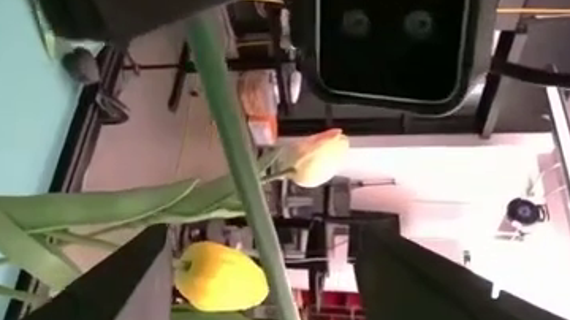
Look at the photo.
From the viewpoint of this photo, the point at x=478, y=214 is 4.200 meters away.
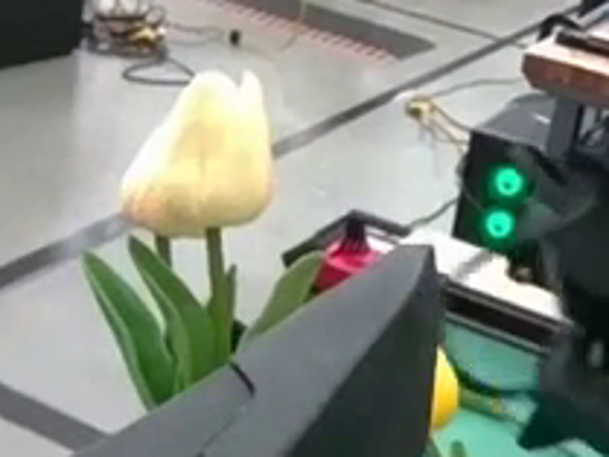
From the viewpoint of this photo, the point at x=517, y=286 is 0.865 meters away.
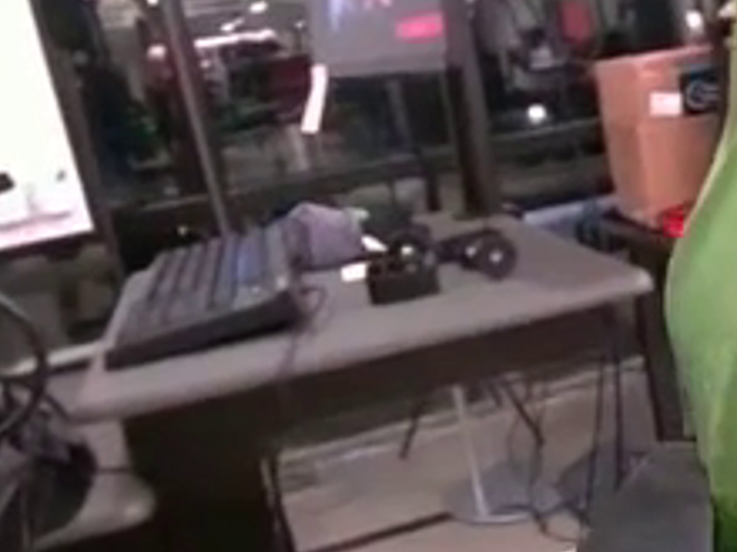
From the viewpoint of this photo, the point at x=45, y=242 is 3.043 meters away.
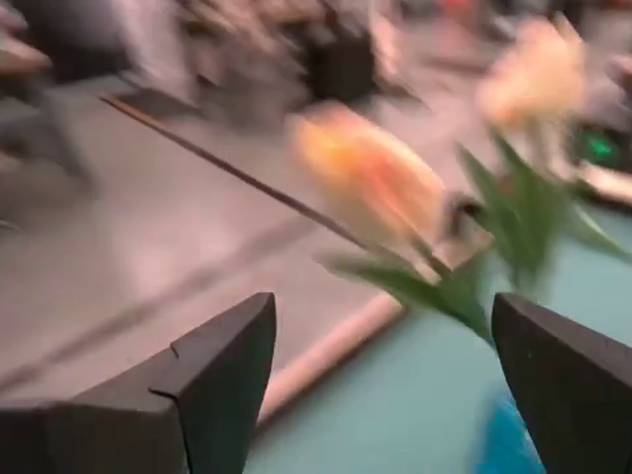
From the viewpoint of this photo, the point at x=11, y=240 is 2.501 meters away.
